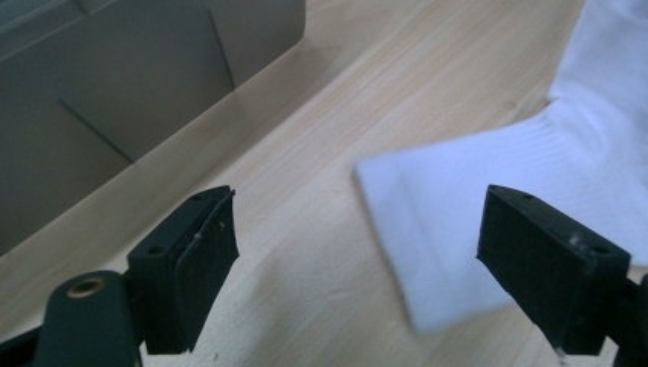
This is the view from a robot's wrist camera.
Input: Straight-line distance, the spot at (208, 28) to the spot at (60, 219), in centimetres?
Output: 10.2 centimeters
Input: The spot at (628, 132) farther than the spot at (208, 28) by, in centimetres?
Output: 3.4 centimeters
Input: How far does the camera sit from the spot at (532, 233), in centimetres?
Output: 7.3 centimeters
Input: the spot at (257, 19) further from lens than the spot at (29, 156)
Reply YES or NO.
Output: YES
Input: Estimate, in the real 3D scene, the distance from the spot at (532, 233) to the spot at (628, 132). In centimetres, please.
Output: 14.1 centimeters
